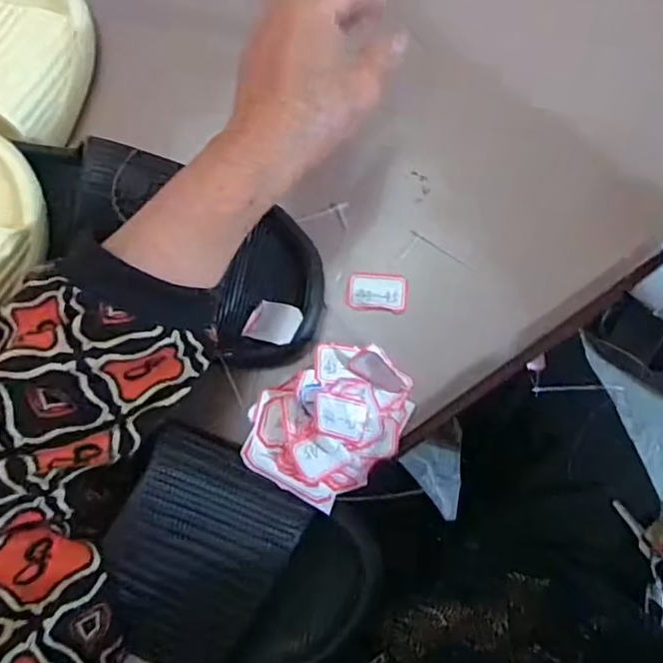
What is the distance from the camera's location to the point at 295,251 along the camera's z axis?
1.173 feet

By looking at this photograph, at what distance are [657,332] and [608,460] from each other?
614mm

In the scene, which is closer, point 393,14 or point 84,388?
point 84,388

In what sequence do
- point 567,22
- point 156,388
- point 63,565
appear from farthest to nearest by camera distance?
point 567,22, point 156,388, point 63,565

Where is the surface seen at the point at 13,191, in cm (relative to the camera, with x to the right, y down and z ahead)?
(-17.3, -7.7, 32.7)

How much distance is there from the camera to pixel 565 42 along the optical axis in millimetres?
418

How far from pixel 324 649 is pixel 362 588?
0.036 metres

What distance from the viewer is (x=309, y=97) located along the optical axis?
10.95 inches

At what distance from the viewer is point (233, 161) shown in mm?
277

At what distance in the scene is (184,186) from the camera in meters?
0.282

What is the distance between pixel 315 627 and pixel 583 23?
1.467 feet

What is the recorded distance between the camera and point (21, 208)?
0.327 meters

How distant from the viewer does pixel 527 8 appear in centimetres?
42.2

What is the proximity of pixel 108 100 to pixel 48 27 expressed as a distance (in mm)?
54

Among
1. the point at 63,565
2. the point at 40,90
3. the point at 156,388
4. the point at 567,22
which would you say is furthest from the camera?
the point at 567,22

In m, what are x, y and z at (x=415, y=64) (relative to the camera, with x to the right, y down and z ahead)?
(0.067, -0.214, 0.446)

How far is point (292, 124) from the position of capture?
0.277 meters

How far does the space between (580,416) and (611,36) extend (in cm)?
37.0

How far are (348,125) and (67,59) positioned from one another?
0.218m

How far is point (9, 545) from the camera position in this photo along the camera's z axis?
26.2 cm

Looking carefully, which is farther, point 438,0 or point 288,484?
point 438,0

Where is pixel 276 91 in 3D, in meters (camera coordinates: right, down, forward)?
(-0.026, -0.117, 0.277)

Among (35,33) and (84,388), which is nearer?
(84,388)
